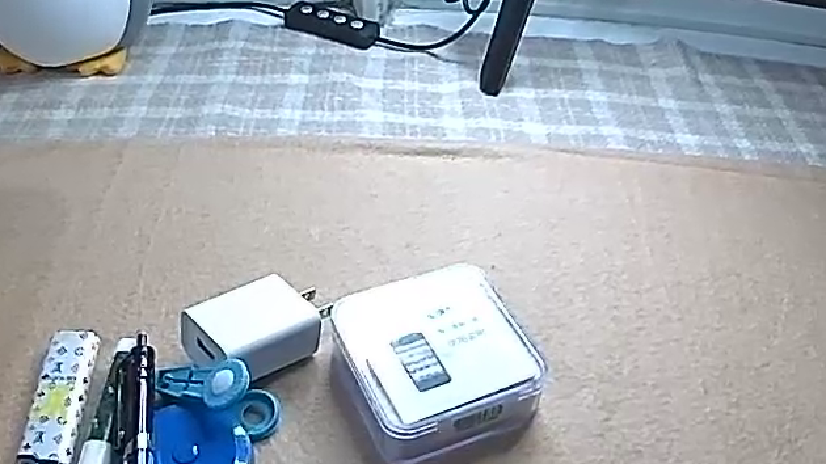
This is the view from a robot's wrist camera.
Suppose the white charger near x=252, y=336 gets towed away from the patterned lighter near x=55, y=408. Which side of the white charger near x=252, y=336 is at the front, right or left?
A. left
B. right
B
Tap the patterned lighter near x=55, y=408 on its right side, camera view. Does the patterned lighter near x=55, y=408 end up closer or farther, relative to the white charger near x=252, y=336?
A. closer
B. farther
B
